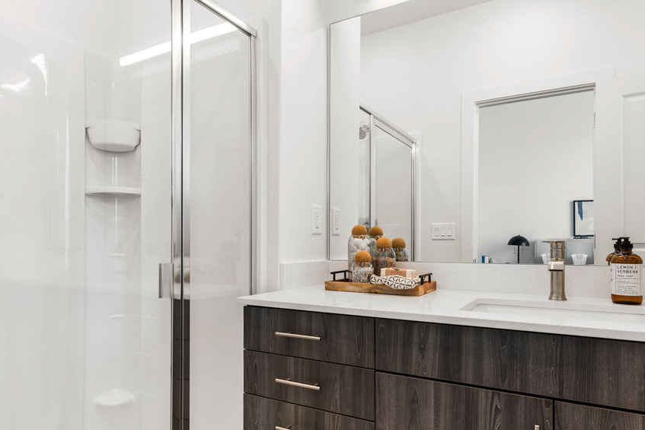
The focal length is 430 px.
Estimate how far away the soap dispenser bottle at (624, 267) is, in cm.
130.7
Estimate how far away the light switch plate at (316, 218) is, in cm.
189.6
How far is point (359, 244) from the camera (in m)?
1.766
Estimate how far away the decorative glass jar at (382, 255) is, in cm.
171.9
